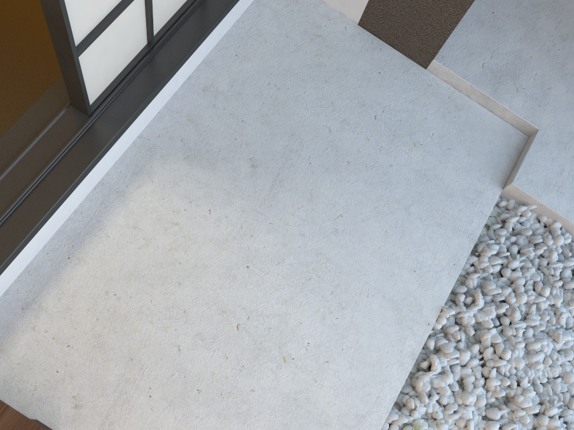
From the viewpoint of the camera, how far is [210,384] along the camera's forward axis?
160 centimetres

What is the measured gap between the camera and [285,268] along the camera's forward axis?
1.78 meters

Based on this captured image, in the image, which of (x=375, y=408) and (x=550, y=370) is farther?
(x=550, y=370)

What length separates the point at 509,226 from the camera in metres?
2.00

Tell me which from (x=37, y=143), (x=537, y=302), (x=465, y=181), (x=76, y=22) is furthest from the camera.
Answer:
(x=465, y=181)

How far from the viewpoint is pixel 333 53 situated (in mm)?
2122

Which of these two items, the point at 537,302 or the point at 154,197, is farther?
the point at 537,302

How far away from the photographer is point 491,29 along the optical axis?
224 cm

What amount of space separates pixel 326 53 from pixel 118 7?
0.85m

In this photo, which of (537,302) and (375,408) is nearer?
(375,408)

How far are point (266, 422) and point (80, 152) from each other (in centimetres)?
95

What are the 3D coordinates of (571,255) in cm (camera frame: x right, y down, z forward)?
(101, 14, 200)

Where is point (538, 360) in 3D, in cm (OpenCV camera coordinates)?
(84, 48, 183)

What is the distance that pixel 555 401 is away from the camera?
1787mm

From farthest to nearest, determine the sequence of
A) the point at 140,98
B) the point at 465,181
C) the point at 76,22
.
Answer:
1. the point at 465,181
2. the point at 140,98
3. the point at 76,22

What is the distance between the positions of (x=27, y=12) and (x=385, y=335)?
1498mm

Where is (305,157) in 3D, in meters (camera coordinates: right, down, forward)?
(0.06, -0.20, 1.94)

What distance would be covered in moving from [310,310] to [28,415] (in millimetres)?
850

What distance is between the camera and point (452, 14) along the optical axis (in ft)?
6.35

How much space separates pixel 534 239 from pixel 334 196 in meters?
0.74

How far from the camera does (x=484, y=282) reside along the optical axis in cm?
192

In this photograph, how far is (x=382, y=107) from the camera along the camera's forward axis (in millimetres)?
2078

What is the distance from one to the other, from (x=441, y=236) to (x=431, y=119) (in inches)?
18.0
